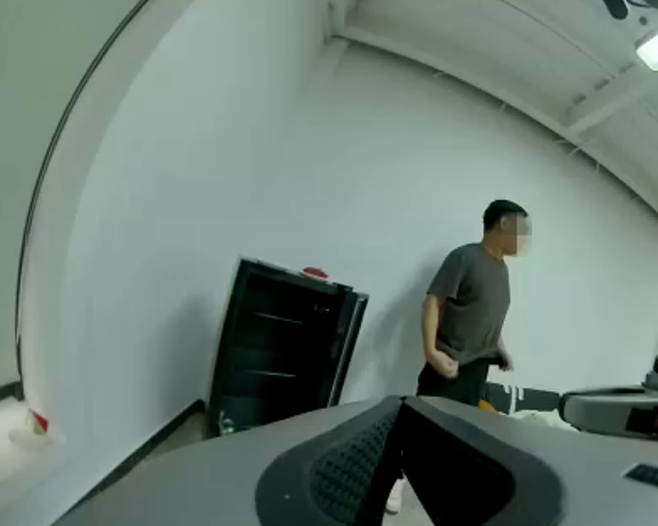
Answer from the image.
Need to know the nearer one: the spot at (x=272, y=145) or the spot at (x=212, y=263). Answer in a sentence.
The spot at (x=212, y=263) is closer.
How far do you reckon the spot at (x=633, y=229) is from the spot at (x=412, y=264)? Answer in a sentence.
I get 248 centimeters.
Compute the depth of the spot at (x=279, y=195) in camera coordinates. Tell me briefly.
161 centimeters or so.
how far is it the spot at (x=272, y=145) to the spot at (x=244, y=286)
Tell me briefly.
Approximately 114 centimeters.
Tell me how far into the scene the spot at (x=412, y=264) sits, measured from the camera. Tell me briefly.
Maybe 153 centimeters.
